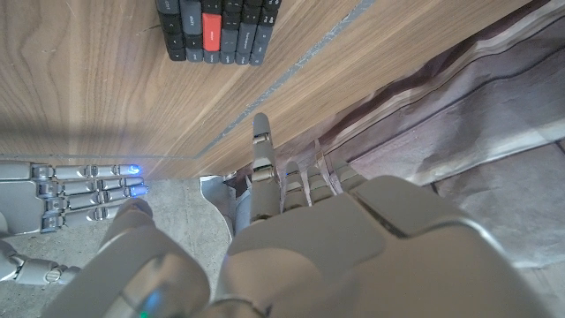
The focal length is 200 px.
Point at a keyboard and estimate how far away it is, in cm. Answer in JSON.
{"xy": [216, 30], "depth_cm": 20.4}
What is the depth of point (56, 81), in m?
0.239
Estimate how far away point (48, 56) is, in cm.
20.8
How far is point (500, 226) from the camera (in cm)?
31.1
